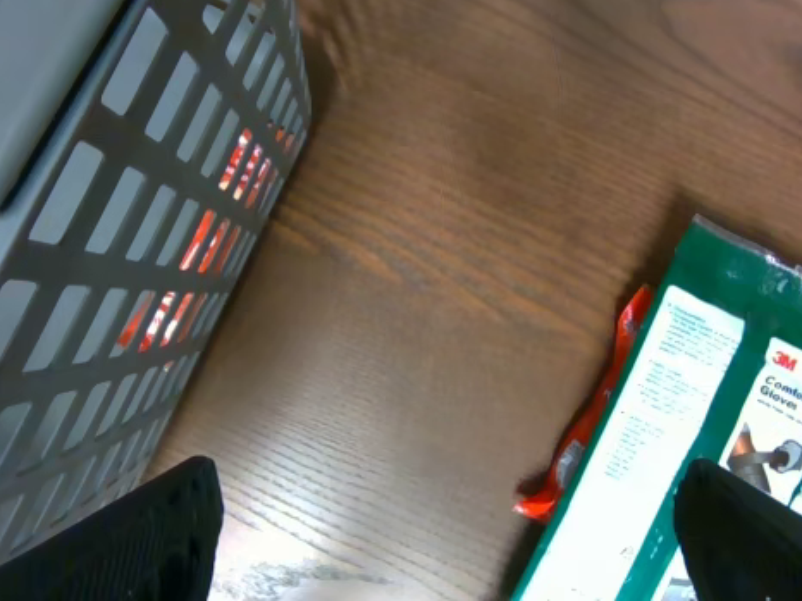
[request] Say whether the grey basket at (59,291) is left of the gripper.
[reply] yes
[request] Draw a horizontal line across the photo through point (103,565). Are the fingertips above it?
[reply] yes
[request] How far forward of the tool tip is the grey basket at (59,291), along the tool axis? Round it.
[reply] 6 cm
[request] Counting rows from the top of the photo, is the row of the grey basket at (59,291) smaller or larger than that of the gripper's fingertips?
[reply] smaller
